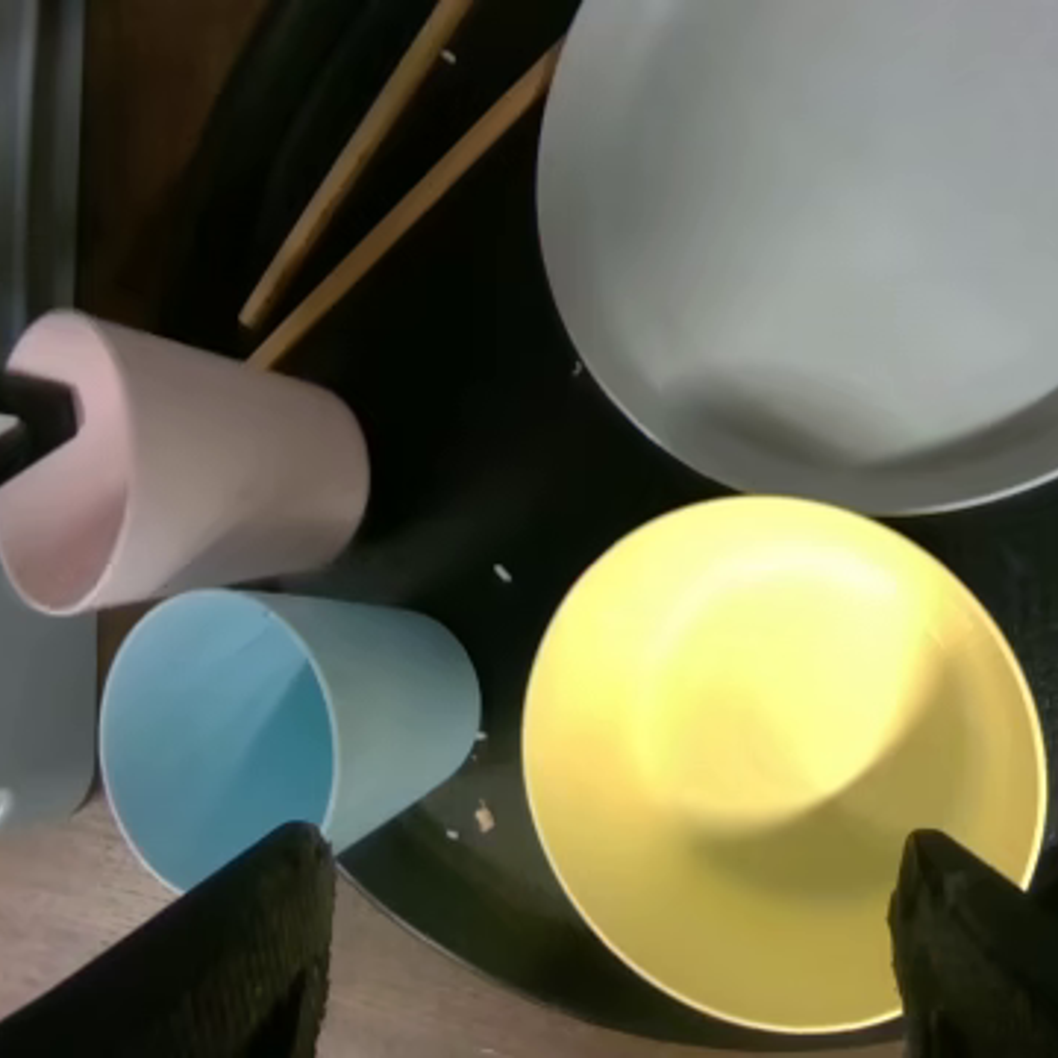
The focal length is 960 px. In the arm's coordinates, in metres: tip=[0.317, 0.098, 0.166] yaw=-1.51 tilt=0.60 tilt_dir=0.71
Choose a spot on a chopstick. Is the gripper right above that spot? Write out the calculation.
Chopstick: at (533, 83)
Spot straight below the gripper: (854, 682)
Gap right in the image ≈ -0.093 m
Gap up in the image ≈ 0.176 m
Image right, in the arm's axes = (cos(yaw), sin(yaw)) = (cos(-1.51), sin(-1.51)) = (0.061, -0.998)
Image up, in the arm's axes = (-sin(yaw), cos(yaw)) = (0.998, 0.061)
Move = gap right · image right + gap up · image up = -0.093 · (0.061, -0.998) + 0.176 · (0.998, 0.061) = (0.170, 0.104) m
Goal = tip + move = (0.317, 0.098) + (0.170, 0.104) = (0.487, 0.202) m
Distance to move = √(0.170² + 0.104²) = 0.199 m
Lined up (within 0.02 m)? 0.199 ≥ 0.02, so no
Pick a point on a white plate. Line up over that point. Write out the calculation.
White plate: at (924, 218)
Spot straight below the gripper: (854, 682)
Gap right in the image ≈ 0.018 m
Gap up in the image ≈ 0.120 m
Image right, in the arm's axes = (cos(yaw), sin(yaw)) = (cos(-1.51), sin(-1.51)) = (0.061, -0.998)
Image up, in the arm's axes = (-sin(yaw), cos(yaw)) = (0.998, 0.061)
Move = gap right · image right + gap up · image up = 0.018 · (0.061, -0.998) + 0.120 · (0.998, 0.061) = (0.121, -0.011) m
Goal = tip + move = (0.317, 0.098) + (0.121, -0.011) = (0.438, 0.087) m
Distance to move = √(0.121² + (-0.011)²) = 0.121 m
Already lined up (within 0.02 m)? 0.121 ≥ 0.02, so no
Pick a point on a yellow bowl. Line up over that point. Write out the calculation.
Yellow bowl: at (780, 718)
Spot straight below the gripper: (854, 682)
Gap right in the image ≈ -0.019 m
Gap up in the image ≈ -0.011 m
Image right, in the arm's axes = (cos(yaw), sin(yaw)) = (cos(-1.51), sin(-1.51)) = (0.061, -0.998)
Image up, in the arm's axes = (-sin(yaw), cos(yaw)) = (0.998, 0.061)
Move = gap right · image right + gap up · image up = -0.019 · (0.061, -0.998) + (-0.011) · (0.998, 0.061) = (-0.012, 0.018) m
Goal = tip + move = (0.317, 0.098) + (-0.012, 0.018) = (0.305, 0.116) m
Distance to move = √((-0.012)² + 0.018²) = 0.022 m
Already lined up (within 0.02 m)? 0.022 ≥ 0.02, so no
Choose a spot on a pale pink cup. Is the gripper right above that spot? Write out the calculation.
Pale pink cup: at (198, 495)
Spot straight below the gripper: (854, 682)
Gap right in the image ≈ -0.152 m
Gap up in the image ≈ 0.047 m
Image right, in the arm's axes = (cos(yaw), sin(yaw)) = (cos(-1.51), sin(-1.51)) = (0.061, -0.998)
Image up, in the arm's axes = (-sin(yaw), cos(yaw)) = (0.998, 0.061)
Move = gap right · image right + gap up · image up = -0.152 · (0.061, -0.998) + 0.047 · (0.998, 0.061) = (0.038, 0.155) m
Goal = tip + move = (0.317, 0.098) + (0.038, 0.155) = (0.355, 0.253) m
Distance to move = √(0.038² + 0.155²) = 0.160 m
Lined up (within 0.02 m)? 0.160 ≥ 0.02, so no
